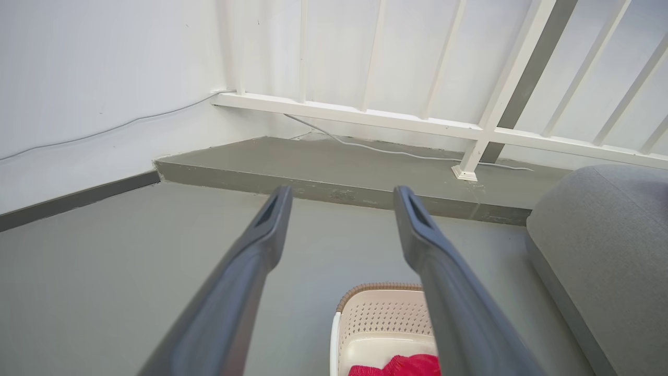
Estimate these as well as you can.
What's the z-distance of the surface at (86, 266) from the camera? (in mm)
About 556 mm
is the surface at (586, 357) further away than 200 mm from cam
Yes
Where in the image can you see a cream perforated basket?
(381, 318)
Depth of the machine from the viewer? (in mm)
I can't see the machine here.
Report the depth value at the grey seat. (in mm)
About 454 mm
